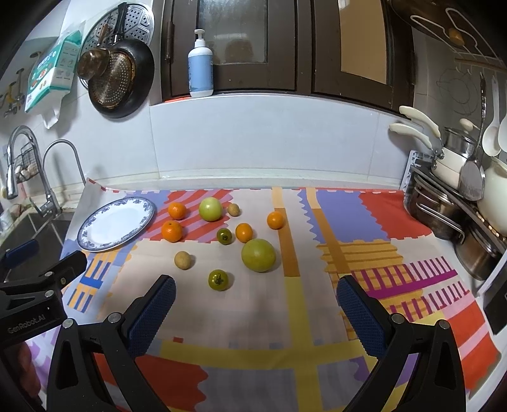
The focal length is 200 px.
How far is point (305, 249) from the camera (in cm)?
33.2
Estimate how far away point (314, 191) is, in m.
0.486
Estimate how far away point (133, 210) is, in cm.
42.7
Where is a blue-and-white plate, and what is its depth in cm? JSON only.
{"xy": [118, 221], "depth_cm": 39.3}
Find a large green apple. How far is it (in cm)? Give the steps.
Location: (257, 252)
Edges: (241, 255), (275, 255)
Size in the image = 275 - 241 = 34 px
True size ≈ 4.9 cm
Distance from the camera = focal length × true size / size in the image = 200 × 4.9 / 34 = 28.8 cm
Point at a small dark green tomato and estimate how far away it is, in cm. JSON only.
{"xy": [224, 235], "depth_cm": 33.0}
